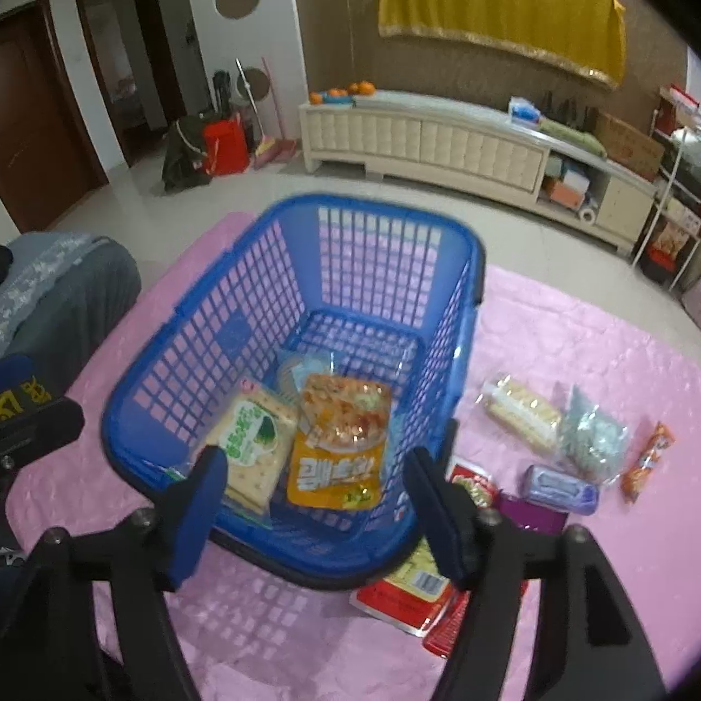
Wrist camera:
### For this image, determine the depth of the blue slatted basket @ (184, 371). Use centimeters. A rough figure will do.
That's 21 centimeters.

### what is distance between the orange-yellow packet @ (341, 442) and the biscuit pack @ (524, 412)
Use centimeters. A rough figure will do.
Around 17 centimeters.

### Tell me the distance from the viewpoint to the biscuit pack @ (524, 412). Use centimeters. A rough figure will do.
25 centimeters or so.

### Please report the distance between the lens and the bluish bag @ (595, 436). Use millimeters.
The depth is 201 millimeters.

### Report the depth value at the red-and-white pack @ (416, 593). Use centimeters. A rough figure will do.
I'd say 19 centimeters.

